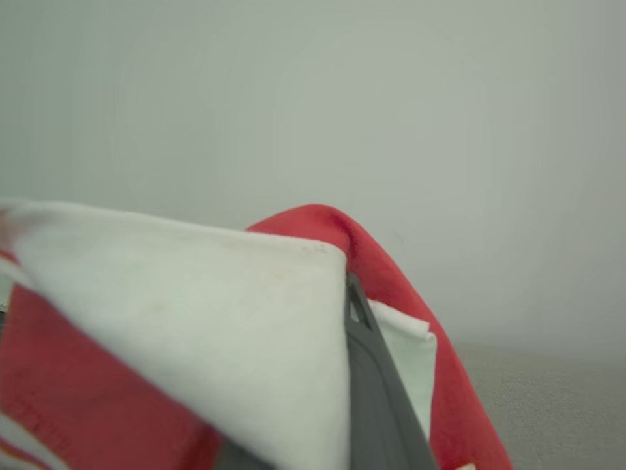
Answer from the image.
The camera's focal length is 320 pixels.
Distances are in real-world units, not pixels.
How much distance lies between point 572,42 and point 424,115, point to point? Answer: About 26.3 centimetres.
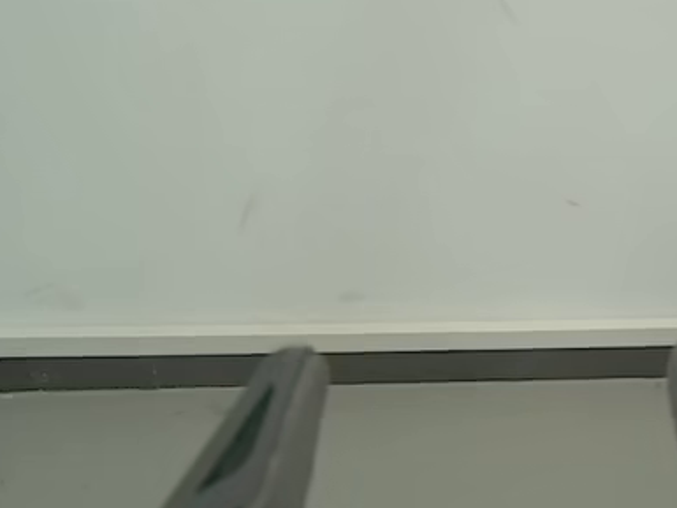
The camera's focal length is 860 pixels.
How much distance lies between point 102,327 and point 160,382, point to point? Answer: About 7.5 centimetres.
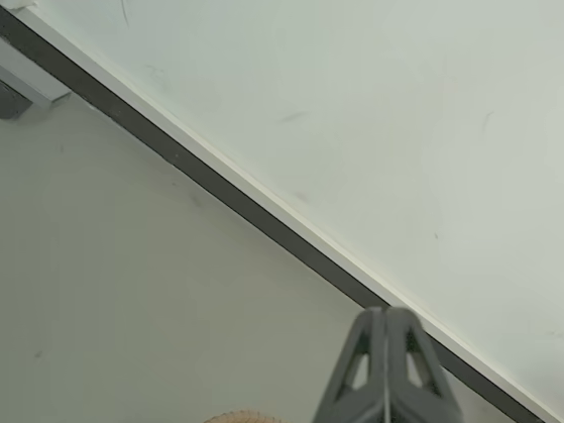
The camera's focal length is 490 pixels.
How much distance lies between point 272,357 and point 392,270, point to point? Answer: About 25.5 centimetres.
